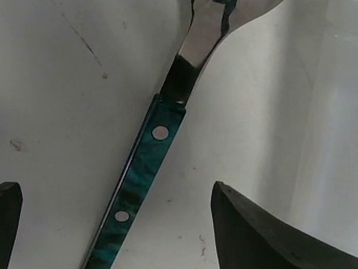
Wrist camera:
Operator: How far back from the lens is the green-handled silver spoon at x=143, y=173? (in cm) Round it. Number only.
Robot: 17
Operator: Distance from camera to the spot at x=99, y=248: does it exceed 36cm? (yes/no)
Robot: No
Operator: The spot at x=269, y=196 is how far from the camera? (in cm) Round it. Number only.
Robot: 19
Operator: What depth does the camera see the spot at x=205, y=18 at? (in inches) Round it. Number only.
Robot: 5
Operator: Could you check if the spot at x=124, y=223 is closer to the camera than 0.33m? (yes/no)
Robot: Yes
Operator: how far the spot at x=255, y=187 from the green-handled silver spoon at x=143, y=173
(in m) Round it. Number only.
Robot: 0.05
